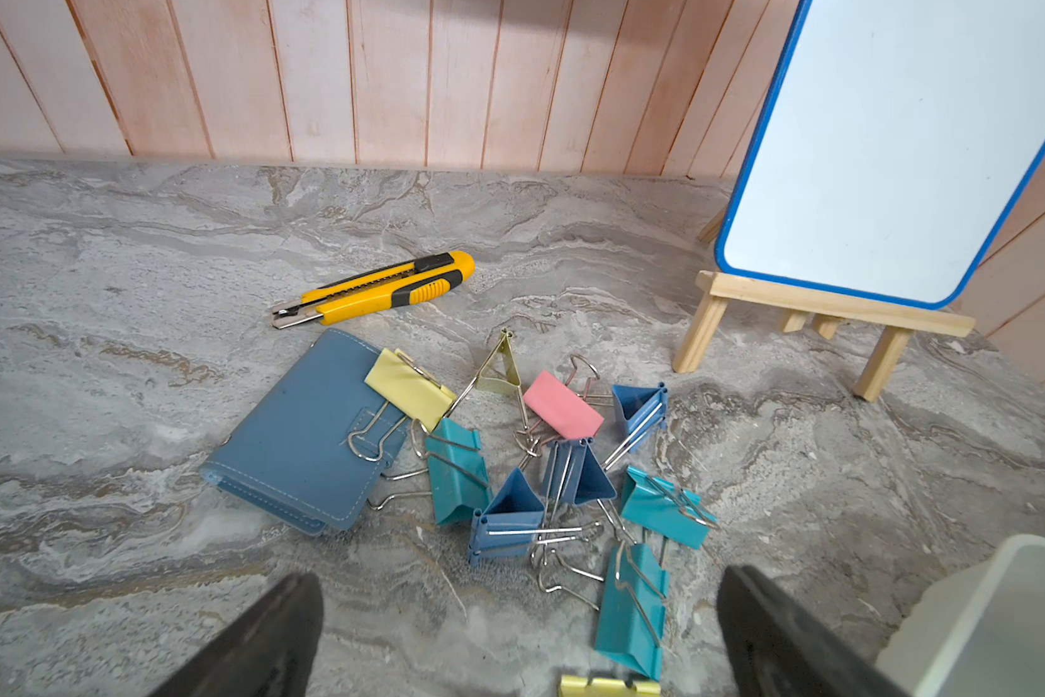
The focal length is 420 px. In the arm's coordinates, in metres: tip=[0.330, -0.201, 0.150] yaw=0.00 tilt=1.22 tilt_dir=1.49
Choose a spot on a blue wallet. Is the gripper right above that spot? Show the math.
Blue wallet: pixel (299, 440)
Going straight down, the gripper lands at: (458, 674)
Gap right in the picture ≈ -0.096 m
Gap up in the picture ≈ 0.089 m
Picture right, in the arm's axes = (cos(yaw), sin(yaw)) = (cos(0.00), sin(0.00)) = (1.000, 0.000)
Picture up, in the arm's axes = (-sin(yaw), cos(yaw)) = (0.000, 1.000)
Move = gap right · picture right + gap up · picture up = -0.096 · (1.000, 0.000) + 0.089 · (0.000, 1.000) = (-0.096, 0.089) m
Goal = tip + move = (0.330, -0.201) + (-0.096, 0.089) = (0.234, -0.112) m
Distance to move = √((-0.096)² + 0.089²) = 0.131 m
Lined up (within 0.02 m)? 0.131 ≥ 0.02, so no
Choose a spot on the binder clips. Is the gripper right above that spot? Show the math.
Binder clips: pixel (508, 512)
Going straight down, the gripper lands at: (458, 674)
Gap right in the picture ≈ 0.013 m
Gap up in the picture ≈ 0.052 m
Picture right, in the arm's axes = (cos(yaw), sin(yaw)) = (cos(0.00), sin(0.00)) = (1.000, 0.000)
Picture up, in the arm's axes = (-sin(yaw), cos(yaw)) = (0.000, 1.000)
Move = gap right · picture right + gap up · picture up = 0.013 · (1.000, 0.000) + 0.052 · (0.000, 1.000) = (0.013, 0.052) m
Goal = tip + move = (0.330, -0.201) + (0.013, 0.052) = (0.343, -0.149) m
Distance to move = √(0.013² + 0.052²) = 0.054 m
Lined up (within 0.02 m)? 0.054 ≥ 0.02, so no
